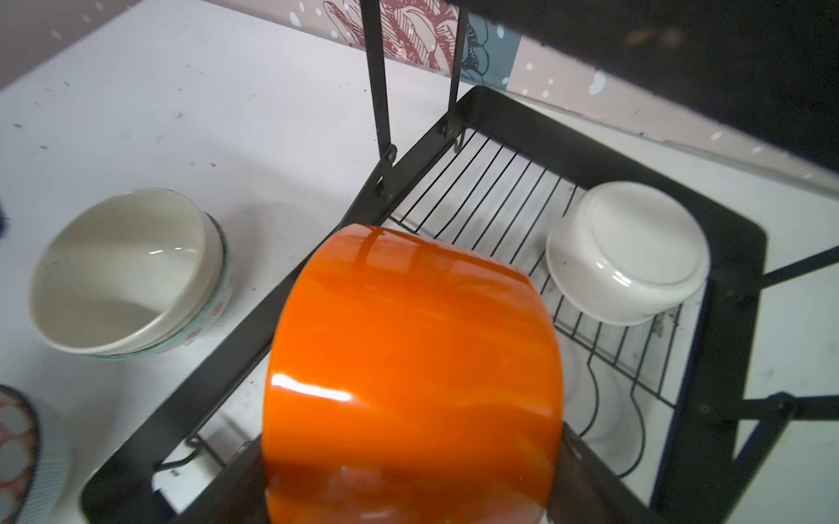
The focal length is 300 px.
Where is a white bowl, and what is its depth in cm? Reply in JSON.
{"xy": [627, 253], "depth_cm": 21.7}
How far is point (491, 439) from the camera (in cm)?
7.4
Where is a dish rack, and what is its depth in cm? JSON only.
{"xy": [485, 184], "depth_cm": 32.8}
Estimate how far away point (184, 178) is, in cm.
32.9
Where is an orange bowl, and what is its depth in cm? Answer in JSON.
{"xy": [412, 424], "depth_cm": 7.1}
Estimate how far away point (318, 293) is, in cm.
8.1
